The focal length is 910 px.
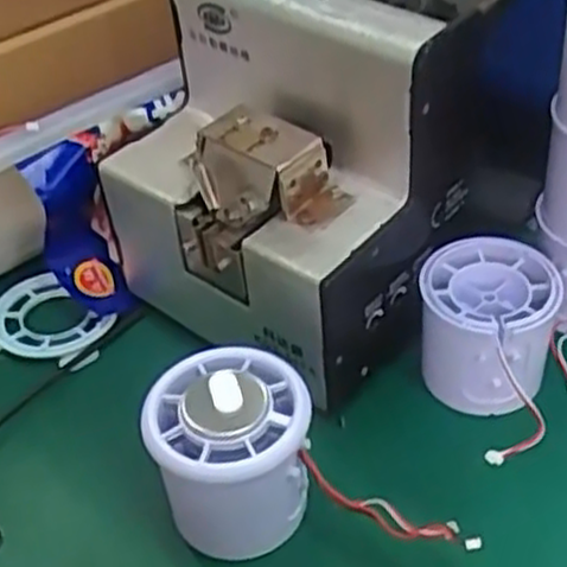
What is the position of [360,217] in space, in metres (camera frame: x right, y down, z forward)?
(0.029, -0.025, 0.344)

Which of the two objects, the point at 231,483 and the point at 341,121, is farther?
the point at 341,121

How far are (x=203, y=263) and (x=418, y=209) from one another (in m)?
0.09

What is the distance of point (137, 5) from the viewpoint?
438 mm

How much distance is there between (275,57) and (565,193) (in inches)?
5.07

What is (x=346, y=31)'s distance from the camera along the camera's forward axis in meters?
0.32

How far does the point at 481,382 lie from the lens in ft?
1.18

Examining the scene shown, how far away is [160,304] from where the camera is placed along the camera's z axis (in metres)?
0.42

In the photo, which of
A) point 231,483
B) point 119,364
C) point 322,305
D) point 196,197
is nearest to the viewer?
point 231,483

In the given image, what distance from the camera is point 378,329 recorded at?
37.0cm

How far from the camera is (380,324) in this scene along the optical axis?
0.37 meters

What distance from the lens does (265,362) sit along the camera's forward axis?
0.33m

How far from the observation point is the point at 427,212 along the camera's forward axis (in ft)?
1.18

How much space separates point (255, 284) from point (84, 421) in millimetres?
92

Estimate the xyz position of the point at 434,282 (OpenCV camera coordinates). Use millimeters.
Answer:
(61, 0, 362)

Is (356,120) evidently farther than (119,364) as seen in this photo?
No

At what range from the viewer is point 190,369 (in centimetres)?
32.6

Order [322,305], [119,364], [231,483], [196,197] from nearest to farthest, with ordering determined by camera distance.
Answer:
[231,483] < [322,305] < [196,197] < [119,364]

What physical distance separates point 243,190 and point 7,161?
104 millimetres

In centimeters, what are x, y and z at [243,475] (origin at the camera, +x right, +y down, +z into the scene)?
(-1.3, 6.2, 29.5)

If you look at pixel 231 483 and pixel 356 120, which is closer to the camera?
pixel 231 483

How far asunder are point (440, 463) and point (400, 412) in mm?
32

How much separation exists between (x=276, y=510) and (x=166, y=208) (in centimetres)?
12.7
